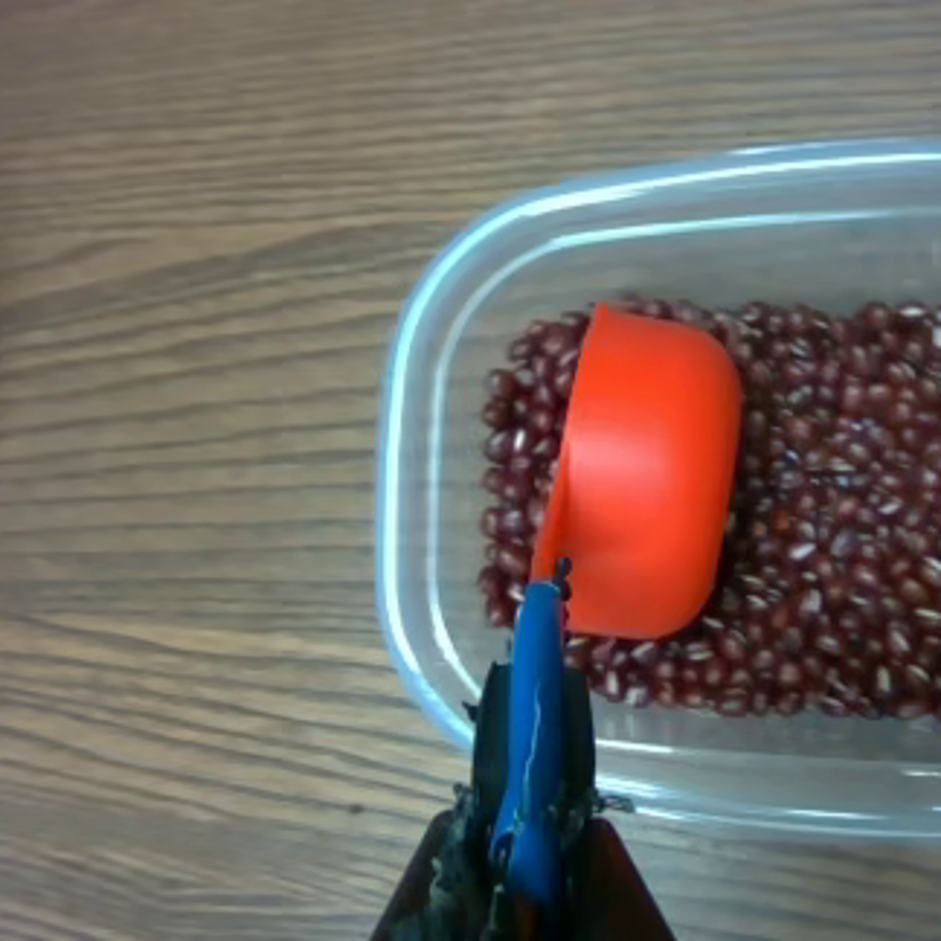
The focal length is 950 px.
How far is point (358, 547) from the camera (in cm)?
26.5
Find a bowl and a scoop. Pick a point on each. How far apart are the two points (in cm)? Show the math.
Bowl: pixel (834, 222), depth: about 17.7 cm
Scoop: pixel (634, 521), depth: about 16.4 cm
Gap across the image: about 6.8 cm
Depth gap = 17.7 - 16.4 = 1.3 cm
Straight-line distance = sqrt(gap across the image^2 + depth gap^2) = sqrt(6.8^2 + 1.3^2) = 6.9 cm
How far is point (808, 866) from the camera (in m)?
0.23
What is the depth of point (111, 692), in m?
0.28
